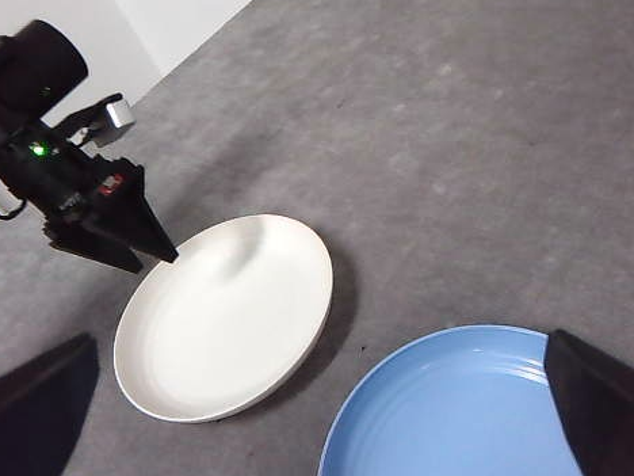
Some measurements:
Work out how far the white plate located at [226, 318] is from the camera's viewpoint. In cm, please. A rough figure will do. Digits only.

53

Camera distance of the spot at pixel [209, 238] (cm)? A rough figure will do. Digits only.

58

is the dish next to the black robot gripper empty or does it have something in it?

empty

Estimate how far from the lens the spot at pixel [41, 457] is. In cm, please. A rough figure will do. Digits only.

11

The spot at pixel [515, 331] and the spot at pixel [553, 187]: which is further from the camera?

spot at pixel [553, 187]

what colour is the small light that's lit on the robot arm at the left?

The lit light on the arm is green.

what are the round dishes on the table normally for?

serving or holding food

